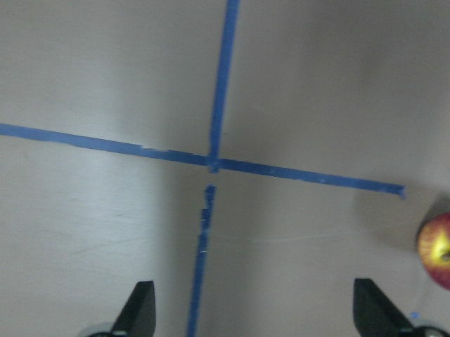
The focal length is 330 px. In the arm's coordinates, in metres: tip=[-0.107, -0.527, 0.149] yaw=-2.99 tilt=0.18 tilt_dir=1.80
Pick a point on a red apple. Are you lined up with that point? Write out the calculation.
Red apple: at (433, 240)
Spot straight below the gripper: (237, 184)
Gap right in the picture ≈ 0.191 m
Gap up in the picture ≈ -0.056 m
Picture right, in the arm's axes = (cos(yaw), sin(yaw)) = (cos(-2.99), sin(-2.99)) = (-0.989, -0.151)
Picture up, in the arm's axes = (-sin(yaw), cos(yaw)) = (0.151, -0.989)
Move = gap right × picture right + gap up × picture up = 0.191 × (-0.989, -0.151) + (-0.056) × (0.151, -0.989) = (-0.197, 0.027) m
New position = tip + move = (-0.107, -0.527) + (-0.197, 0.027) = (-0.304, -0.500) m
Distance to move = √((-0.197)² + 0.027²) = 0.199 m
Lined up (within 0.02 m)? 0.199 ≥ 0.02, so no
